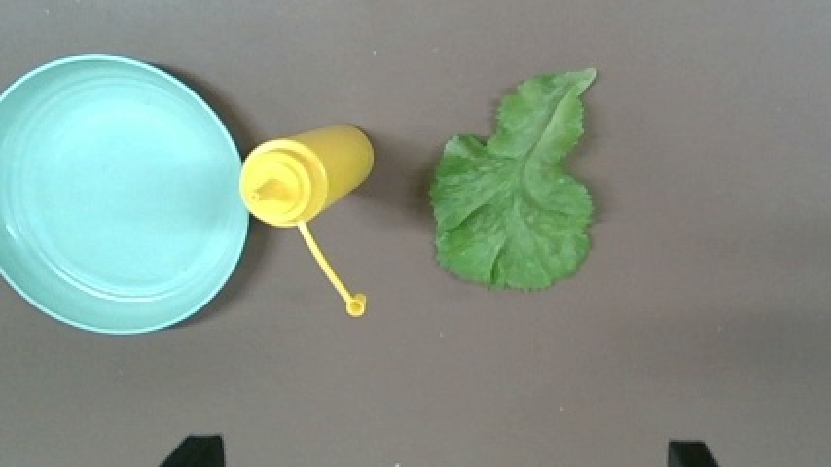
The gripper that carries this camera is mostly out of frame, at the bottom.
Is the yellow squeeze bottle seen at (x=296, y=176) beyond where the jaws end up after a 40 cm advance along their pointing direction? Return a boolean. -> false
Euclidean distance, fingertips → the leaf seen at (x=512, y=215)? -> 37 cm
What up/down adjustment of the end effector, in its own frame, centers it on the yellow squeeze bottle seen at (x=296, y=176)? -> 4 cm up
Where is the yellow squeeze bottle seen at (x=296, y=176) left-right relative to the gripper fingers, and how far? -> 9 cm left
